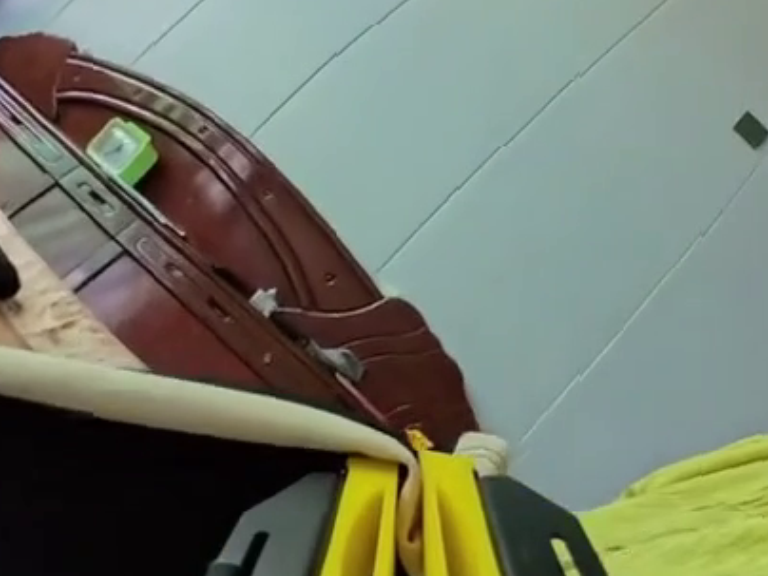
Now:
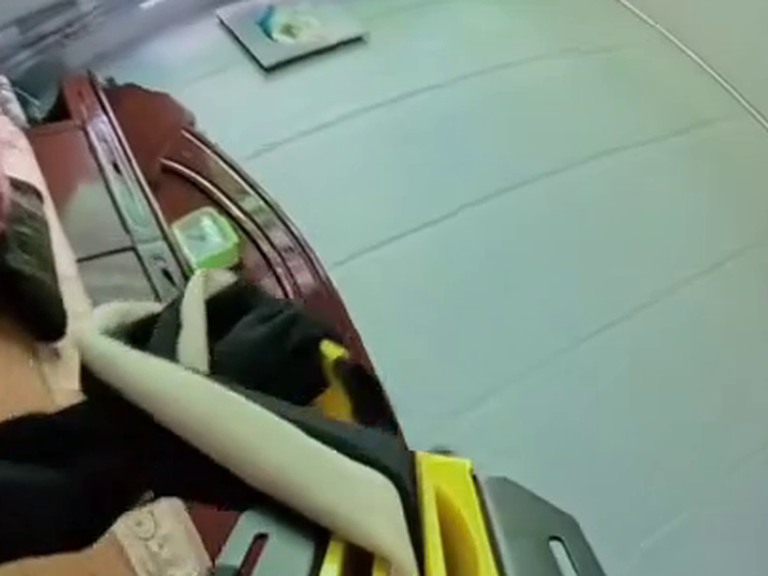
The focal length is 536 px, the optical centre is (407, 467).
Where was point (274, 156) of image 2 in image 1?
[163, 47]
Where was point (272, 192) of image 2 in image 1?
[174, 84]
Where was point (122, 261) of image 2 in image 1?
[50, 200]
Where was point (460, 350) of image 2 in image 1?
[398, 167]
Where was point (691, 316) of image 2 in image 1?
[625, 75]
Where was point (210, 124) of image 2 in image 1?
[91, 43]
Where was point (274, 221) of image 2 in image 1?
[188, 112]
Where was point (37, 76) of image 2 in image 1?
out of view
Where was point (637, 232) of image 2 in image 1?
[549, 5]
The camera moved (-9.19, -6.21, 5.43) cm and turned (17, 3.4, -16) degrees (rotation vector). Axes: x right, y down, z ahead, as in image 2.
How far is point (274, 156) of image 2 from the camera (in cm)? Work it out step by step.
Same point in image 1: (163, 47)
Lens distortion: too large to triangulate
Depth ~ 168.4 cm
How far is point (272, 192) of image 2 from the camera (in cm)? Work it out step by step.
Same point in image 1: (174, 84)
Lens distortion: too large to triangulate
Depth ~ 164.0 cm
